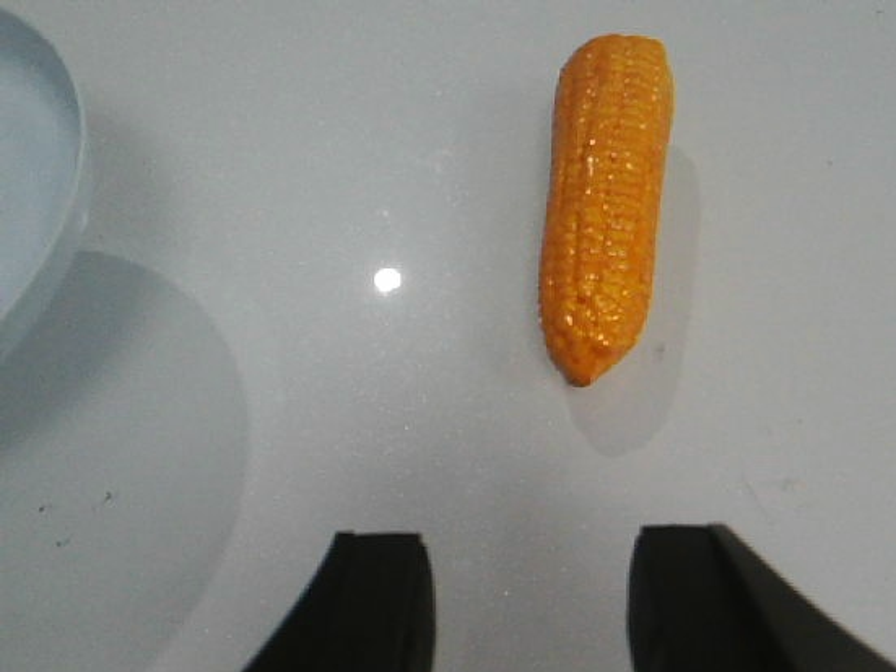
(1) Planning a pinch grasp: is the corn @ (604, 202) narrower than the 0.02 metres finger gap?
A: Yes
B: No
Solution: B
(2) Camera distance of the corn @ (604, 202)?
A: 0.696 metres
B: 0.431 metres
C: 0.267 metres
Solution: C
